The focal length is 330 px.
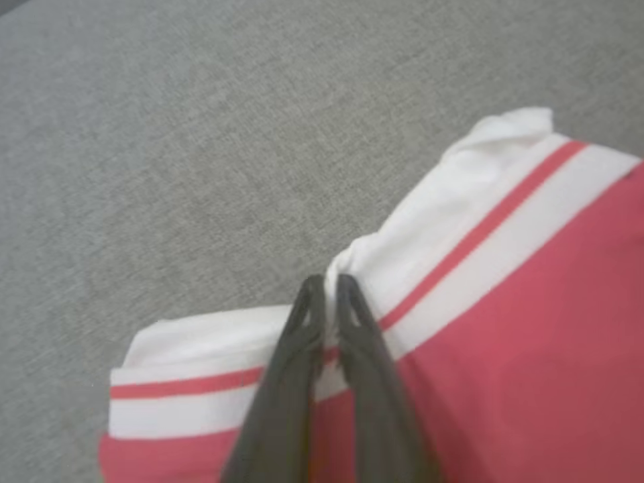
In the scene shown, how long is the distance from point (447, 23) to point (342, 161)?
66 mm

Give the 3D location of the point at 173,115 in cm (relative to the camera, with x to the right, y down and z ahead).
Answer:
(-5.2, -4.4, 11.7)

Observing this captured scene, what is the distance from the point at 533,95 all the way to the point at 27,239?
176 mm

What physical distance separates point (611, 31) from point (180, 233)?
0.167 m

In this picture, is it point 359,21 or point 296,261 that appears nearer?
point 296,261

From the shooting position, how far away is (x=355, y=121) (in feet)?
0.361

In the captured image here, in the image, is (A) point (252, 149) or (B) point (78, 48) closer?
(A) point (252, 149)

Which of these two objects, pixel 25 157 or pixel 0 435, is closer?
pixel 0 435

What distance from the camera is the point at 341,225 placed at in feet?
0.332

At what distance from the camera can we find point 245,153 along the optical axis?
11.0 centimetres

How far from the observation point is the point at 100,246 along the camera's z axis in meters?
0.105

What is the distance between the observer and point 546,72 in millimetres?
110

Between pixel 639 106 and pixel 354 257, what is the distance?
0.364ft

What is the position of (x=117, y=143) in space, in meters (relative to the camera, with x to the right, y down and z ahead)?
(-0.071, -0.034, 0.115)

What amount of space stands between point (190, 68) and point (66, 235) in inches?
2.85

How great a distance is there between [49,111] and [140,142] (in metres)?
0.043

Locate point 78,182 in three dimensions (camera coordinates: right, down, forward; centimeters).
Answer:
(-8.3, -2.0, 11.3)

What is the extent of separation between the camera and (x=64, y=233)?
0.108 meters

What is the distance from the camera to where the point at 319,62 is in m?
0.117

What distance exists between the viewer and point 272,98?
0.115m

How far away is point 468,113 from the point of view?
108 mm
